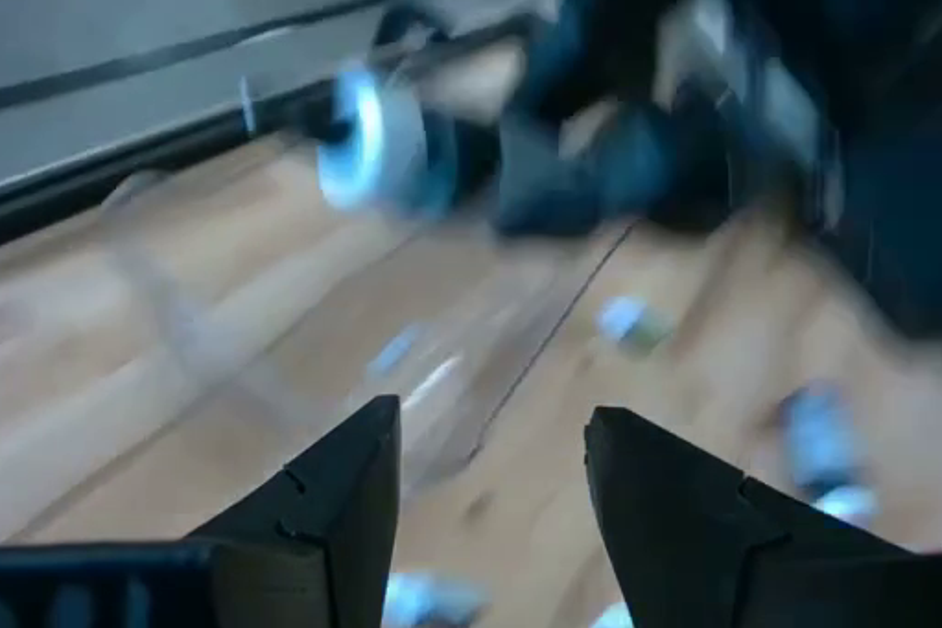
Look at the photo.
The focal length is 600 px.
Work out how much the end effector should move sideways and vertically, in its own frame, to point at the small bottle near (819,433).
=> It's 26.0 cm to the right and 16.8 cm down in the gripper's frame.
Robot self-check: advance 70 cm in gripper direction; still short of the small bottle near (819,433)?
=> No
